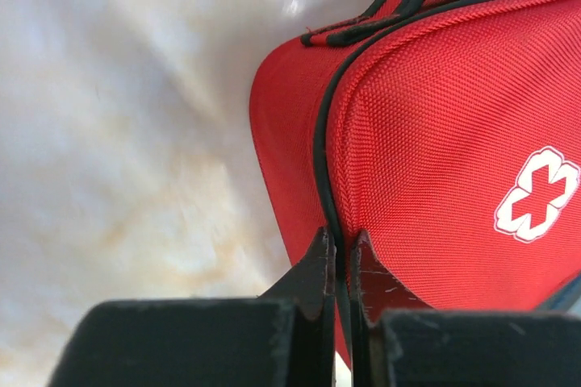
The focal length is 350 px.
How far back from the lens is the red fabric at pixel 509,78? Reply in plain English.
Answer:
Roughly 5.9 inches.
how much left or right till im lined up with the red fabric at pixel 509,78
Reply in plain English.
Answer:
About 2.8 inches right, I think.
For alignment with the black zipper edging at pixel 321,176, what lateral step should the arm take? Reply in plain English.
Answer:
0.3 inches left, more or less.
